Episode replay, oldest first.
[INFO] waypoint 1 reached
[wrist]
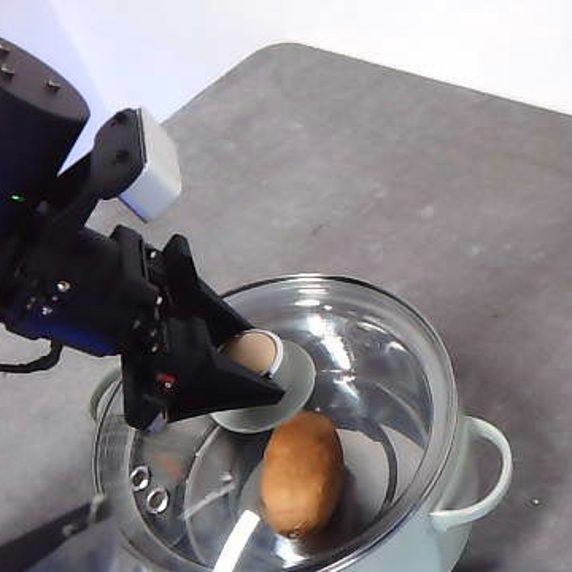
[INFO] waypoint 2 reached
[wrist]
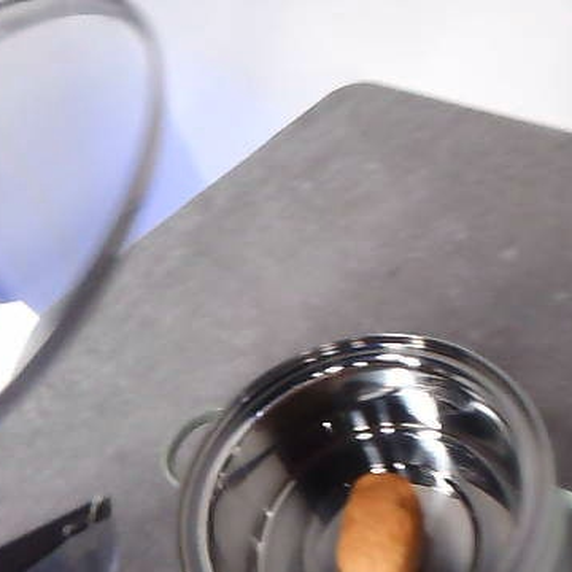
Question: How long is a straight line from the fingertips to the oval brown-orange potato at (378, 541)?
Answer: approximately 31.9 cm

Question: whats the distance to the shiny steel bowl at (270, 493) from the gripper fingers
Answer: approximately 41.3 cm

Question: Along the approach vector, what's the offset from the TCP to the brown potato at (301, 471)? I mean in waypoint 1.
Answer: approximately 30.2 cm

